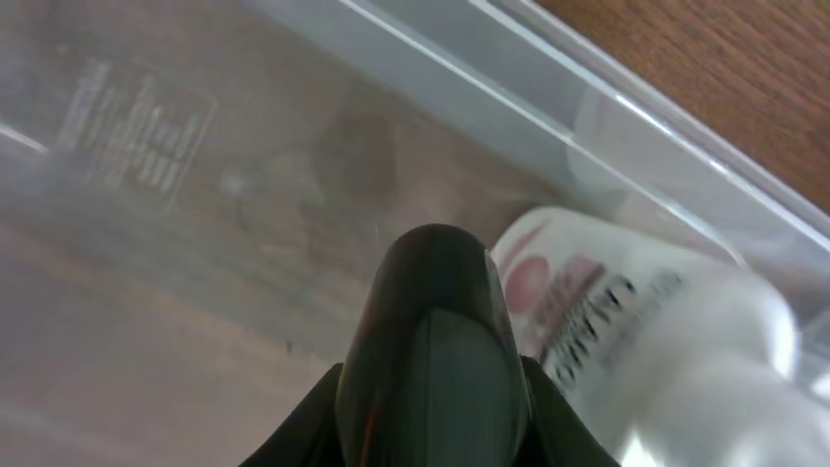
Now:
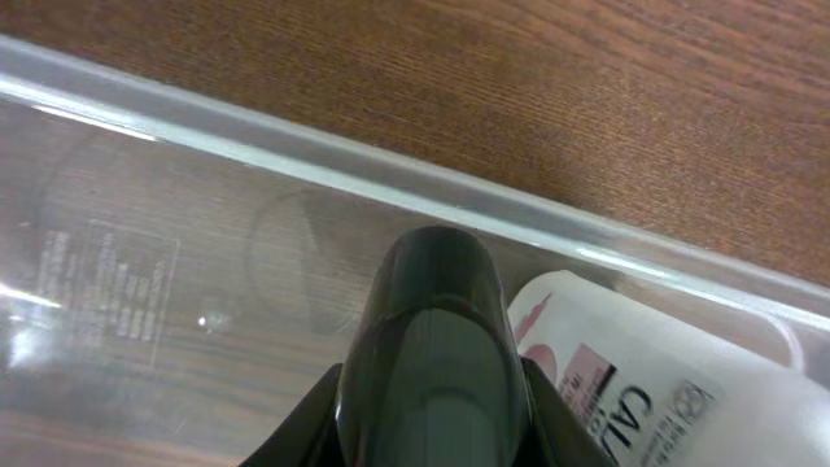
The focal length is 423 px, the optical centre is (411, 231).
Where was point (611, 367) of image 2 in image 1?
[600, 267]
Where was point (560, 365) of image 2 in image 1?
[552, 268]
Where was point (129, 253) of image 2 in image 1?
[165, 100]
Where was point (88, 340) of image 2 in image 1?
[108, 178]
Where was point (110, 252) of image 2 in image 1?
[148, 94]
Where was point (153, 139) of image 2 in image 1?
out of view
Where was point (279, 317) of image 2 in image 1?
[296, 195]
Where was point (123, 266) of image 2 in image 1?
[158, 112]
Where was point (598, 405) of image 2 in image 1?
[584, 296]
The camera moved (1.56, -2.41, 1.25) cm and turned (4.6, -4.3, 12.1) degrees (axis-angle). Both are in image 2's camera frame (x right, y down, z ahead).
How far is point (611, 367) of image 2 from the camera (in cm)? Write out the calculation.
Match in image 1: (600, 267)
Lens distortion: small
Without the rotation = (600, 267) rotated by (-4.6, 4.3, -12.1) degrees = (648, 257)
Shift in y = 257 - 367 = -110 px
Pixels from centre = 257 - 231 = 26 px
Depth = (focal length * move down - pixels from centre * move ahead) / shift = (423 * (-2.41) - 26 * 1.25) / (-110) = (-1019.43 - 32.5) / (-110) = -1051.93 / (-110) = 9.6 cm
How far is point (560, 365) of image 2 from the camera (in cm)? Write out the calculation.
Match in image 1: (552, 268)
Lens distortion: small
Without the rotation = (552, 268) rotated by (-4.6, 4.3, -12.1) degrees = (598, 269)
Shift in y = 269 - 365 = -96 px
Pixels from centre = 269 - 231 = 38 px
Depth = (focal length * move down - pixels from centre * move ahead) / shift = (423 * (-2.41) - 38 * 1.25) / (-96) = (-1019.43 - 47.5) / (-96) = -1066.93 / (-96) = 11.1 cm
